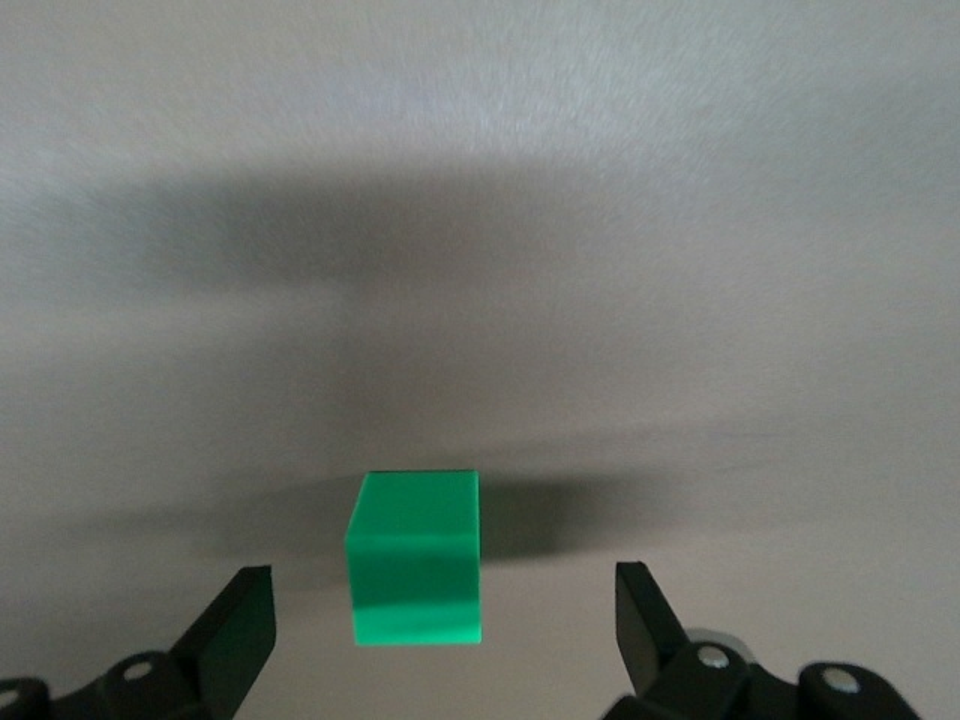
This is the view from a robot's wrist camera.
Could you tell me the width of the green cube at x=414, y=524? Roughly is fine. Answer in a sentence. The physical width of the green cube at x=414, y=524 comes out to 3 centimeters.
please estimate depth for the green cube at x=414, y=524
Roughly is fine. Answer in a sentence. The estimated depth of the green cube at x=414, y=524 from the camera is 15 centimeters.
